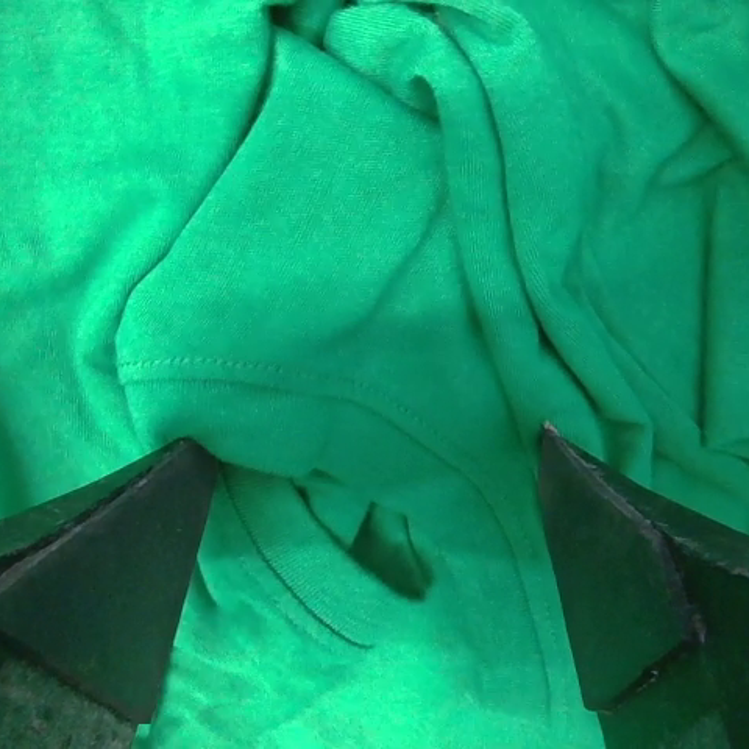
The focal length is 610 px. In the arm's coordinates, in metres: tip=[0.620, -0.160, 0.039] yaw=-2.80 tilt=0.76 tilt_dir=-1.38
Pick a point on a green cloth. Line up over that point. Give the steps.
Green cloth: at (345, 245)
Spot straight below the gripper: (372, 447)
Error right in the image: about -0.007 m
Error up in the image: about 0.047 m
Image right, in the arm's axes = (cos(yaw), sin(yaw)) = (cos(-2.80), sin(-2.80)) = (-0.942, -0.335)
Image up, in the arm's axes = (-sin(yaw), cos(yaw)) = (0.335, -0.942)
Move = error right * image right + error up * image up = -0.007 * (-0.942, -0.335) + 0.047 * (0.335, -0.942) = (0.022, -0.042) m
New position = tip + move = (0.620, -0.160) + (0.022, -0.042) = (0.642, -0.202) m
Length of the move = sqrt(0.022^2 + (-0.042)^2) = 0.047 m
Already lined up (within 0.02 m)? 0.047 >= 0.02, so no
